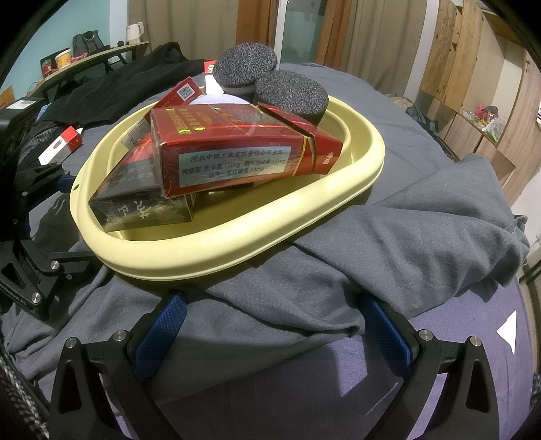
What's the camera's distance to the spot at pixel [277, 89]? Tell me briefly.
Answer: In this image, the depth of the spot at pixel [277, 89] is roughly 6.0 inches.
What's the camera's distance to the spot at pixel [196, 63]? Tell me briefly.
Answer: In this image, the depth of the spot at pixel [196, 63] is roughly 17.0 inches.
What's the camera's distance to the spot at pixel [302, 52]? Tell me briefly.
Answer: In this image, the depth of the spot at pixel [302, 52] is roughly 57.6 inches.
